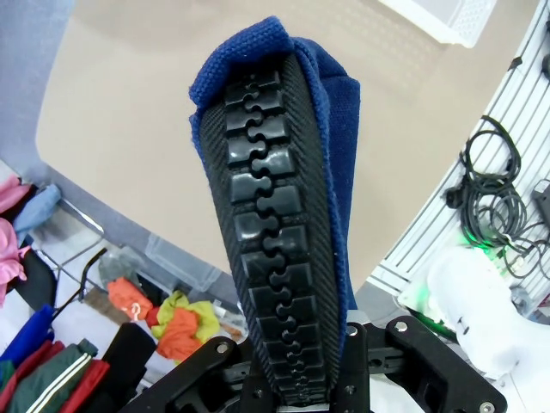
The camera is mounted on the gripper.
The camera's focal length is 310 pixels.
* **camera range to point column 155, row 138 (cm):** 40
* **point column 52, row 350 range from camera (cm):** 101
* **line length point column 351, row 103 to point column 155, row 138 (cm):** 35
